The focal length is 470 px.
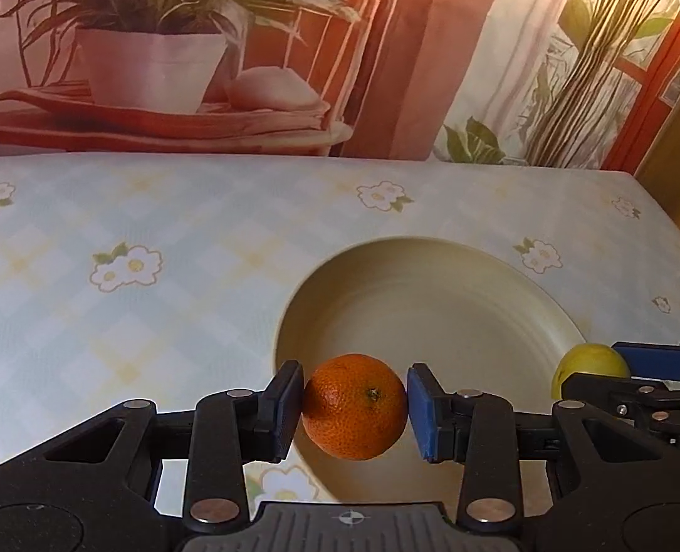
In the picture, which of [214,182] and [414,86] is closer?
[214,182]

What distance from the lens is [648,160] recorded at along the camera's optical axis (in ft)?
2.068

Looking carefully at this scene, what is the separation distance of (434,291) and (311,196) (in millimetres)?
117

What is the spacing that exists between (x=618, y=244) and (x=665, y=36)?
0.335 m

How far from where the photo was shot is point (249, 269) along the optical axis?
0.287m

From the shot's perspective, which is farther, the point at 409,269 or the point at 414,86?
the point at 414,86

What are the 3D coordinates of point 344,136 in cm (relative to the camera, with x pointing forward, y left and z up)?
(49.8, -0.4, 15.2)

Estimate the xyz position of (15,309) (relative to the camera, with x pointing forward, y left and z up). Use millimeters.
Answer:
(224, 188, -21)

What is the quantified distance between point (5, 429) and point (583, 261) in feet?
1.420

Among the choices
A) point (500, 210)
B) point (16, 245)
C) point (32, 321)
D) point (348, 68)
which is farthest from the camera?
point (348, 68)

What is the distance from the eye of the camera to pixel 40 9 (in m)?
0.299

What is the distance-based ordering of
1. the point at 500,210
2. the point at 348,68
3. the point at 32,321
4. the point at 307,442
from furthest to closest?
the point at 348,68 > the point at 500,210 > the point at 32,321 > the point at 307,442

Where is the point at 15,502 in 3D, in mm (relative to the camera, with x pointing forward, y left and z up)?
(54, 51, -36)

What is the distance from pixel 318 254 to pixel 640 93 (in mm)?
541

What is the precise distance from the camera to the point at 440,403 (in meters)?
0.116

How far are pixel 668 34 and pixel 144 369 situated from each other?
694mm

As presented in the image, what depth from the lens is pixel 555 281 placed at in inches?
13.57

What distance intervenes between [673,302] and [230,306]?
39.2 centimetres

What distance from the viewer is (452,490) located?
0.702 feet

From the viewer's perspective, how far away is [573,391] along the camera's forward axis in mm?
201

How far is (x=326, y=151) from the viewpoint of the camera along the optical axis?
0.500 meters

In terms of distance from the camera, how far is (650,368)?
0.215 metres

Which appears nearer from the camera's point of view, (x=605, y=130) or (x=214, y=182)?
(x=214, y=182)
